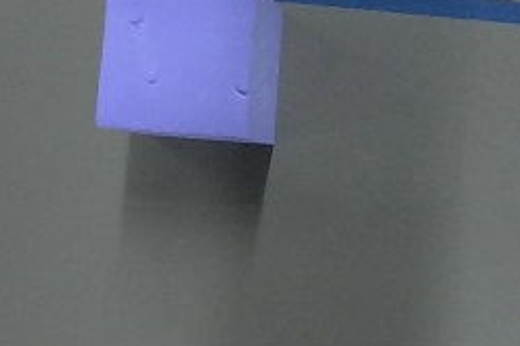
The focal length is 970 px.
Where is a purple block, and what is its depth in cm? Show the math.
Position in the image: (191, 49)
Edges: (103, 52), (277, 66)
Apparent span = sqrt((277 - 103)^2 + (66 - 52)^2) = 175 px
Actual span: about 7.3 cm
Distance from the camera = focal length * actual span / apparent span = 970 * 7.3 / 175 = 40.5 cm
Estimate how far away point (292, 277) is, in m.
0.425
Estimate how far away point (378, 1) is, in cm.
43.3
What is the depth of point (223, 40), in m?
0.379
